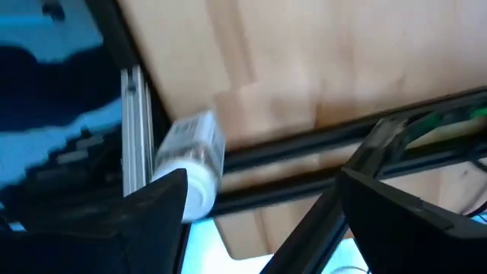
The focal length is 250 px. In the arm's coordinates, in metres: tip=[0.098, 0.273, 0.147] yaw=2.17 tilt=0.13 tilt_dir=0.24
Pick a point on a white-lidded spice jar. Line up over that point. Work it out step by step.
White-lidded spice jar: at (192, 149)
Going straight down, the gripper lands at: (261, 85)
Gap right in the picture ≈ -0.051 m
Gap up in the picture ≈ -0.027 m
Picture right, in the arm's axes = (cos(yaw), sin(yaw)) = (cos(2.17), sin(2.17)) = (-0.564, 0.826)
Picture up, in the arm's axes = (-sin(yaw), cos(yaw)) = (-0.826, -0.564)
Move = gap right * picture right + gap up * picture up = -0.051 * (-0.564, 0.826) + (-0.027) * (-0.826, -0.564) = (0.051, -0.027) m
Goal = tip + move = (0.098, 0.273) + (0.051, -0.027) = (0.149, 0.246) m
Length of the move = sqrt(0.051^2 + (-0.027)^2) = 0.058 m
Lined up to begin with (within 0.02 m)? 0.058 >= 0.02, so no
